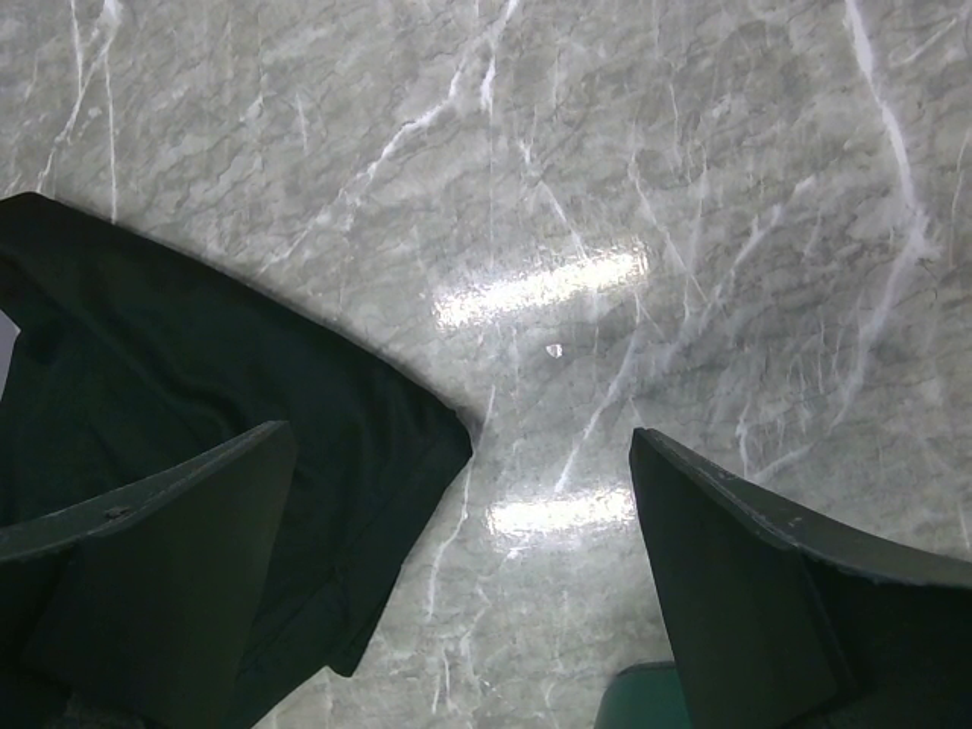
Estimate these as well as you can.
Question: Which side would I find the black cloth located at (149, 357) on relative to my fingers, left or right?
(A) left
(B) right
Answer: A

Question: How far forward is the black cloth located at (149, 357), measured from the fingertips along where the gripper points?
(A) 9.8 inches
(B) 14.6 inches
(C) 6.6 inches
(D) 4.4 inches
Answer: D

